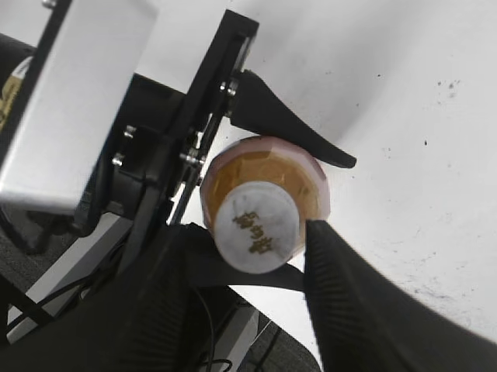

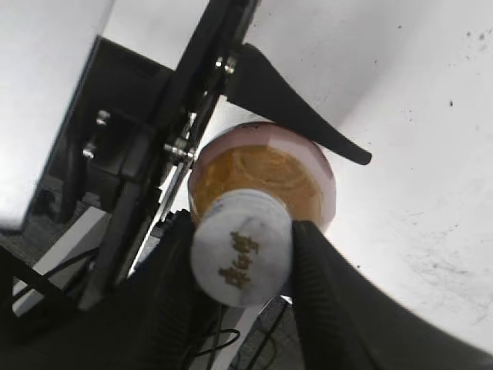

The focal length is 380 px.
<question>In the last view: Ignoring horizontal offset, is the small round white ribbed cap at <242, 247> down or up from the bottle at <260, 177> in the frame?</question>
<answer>down</answer>
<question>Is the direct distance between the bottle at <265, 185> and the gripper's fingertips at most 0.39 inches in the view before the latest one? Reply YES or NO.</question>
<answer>NO</answer>
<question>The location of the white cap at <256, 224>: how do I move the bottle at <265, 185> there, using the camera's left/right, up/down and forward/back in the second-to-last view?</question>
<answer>left: 0.1 inches, down: 0.5 inches, back: 0.1 inches</answer>
